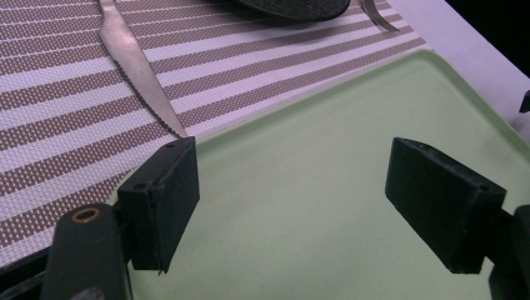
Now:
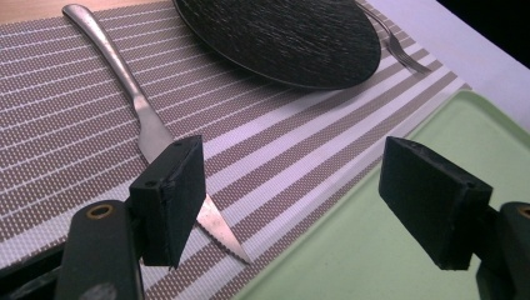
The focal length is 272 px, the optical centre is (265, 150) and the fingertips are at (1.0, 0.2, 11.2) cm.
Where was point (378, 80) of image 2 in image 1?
[345, 30]
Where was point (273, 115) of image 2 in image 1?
[235, 37]
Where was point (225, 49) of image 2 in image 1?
out of view
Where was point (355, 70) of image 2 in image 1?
[321, 11]
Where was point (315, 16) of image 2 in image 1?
out of view
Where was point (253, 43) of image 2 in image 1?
out of view
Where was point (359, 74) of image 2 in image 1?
[324, 14]
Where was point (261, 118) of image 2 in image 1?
[224, 37]
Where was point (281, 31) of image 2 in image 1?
out of view
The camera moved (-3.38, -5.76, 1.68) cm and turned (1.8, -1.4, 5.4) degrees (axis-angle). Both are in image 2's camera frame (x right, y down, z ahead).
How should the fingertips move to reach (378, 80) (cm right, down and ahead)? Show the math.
In image 1: (345, 30)
Lens distortion: small
Without the rotation = (345, 30) rotated by (-1.8, 1.4, -5.4) degrees = (340, 32)
Parallax in y = 32 - 80 = -48 px
Pixels from centre = 32 - 150 = -118 px
Depth = (focal length * move down - pixels from centre * move ahead) / parallax = (272 * (-5.76) - (-118) * 1.68) / (-48) = (-1566.72 - (-198.24)) / (-48) = -1368.48 / (-48) = 28.5 cm
Right of the camera = (x - centre x) * depth / focal length = (378 - 265) * 28.5 / 272 = 11.8 cm
Down from the camera = (y - centre y) * depth / focal length = (80 - 150) * 28.5 / 272 = -7.3 cm
Offset = (right, down, depth) - fingertips = (11.8, -7.3, 28.5) - (1.0, 0.2, 11.2) = (10.8, -7.5, 17.3) cm
Would closing now pinch that exact spot? no
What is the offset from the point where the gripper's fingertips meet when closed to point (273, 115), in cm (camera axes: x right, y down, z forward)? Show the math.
In image 1: (235, 37)
Lens distortion: small
Without the rotation = (235, 37) rotated by (-1.8, 1.4, -5.4) degrees = (232, 50)
Parallax in y = 50 - 115 = -65 px
Pixels from centre = 50 - 150 = -100 px
Depth = (focal length * move down - pixels from centre * move ahead) / parallax = (272 * (-5.76) - (-100) * 1.68) / (-65) = (-1566.72 - (-168)) / (-65) = -1398.72 / (-65) = 21.5 cm
Right of the camera = (x - centre x) * depth / focal length = (273 - 265) * 21.5 / 272 = 0.6 cm
Down from the camera = (y - centre y) * depth / focal length = (115 - 150) * 21.5 / 272 = -2.8 cm
Offset = (right, down, depth) - fingertips = (0.6, -2.8, 21.5) - (1.0, 0.2, 11.2) = (-0.4, -3.0, 10.3) cm
Would closing now pinch that exact spot? no
